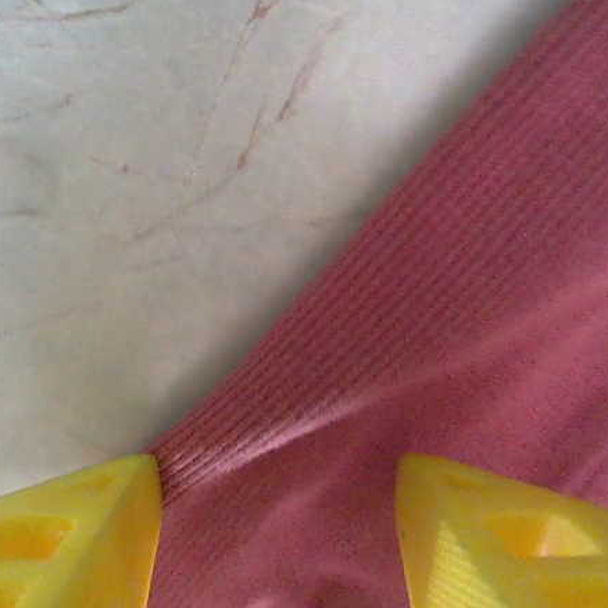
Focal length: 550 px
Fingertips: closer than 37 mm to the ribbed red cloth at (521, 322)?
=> no
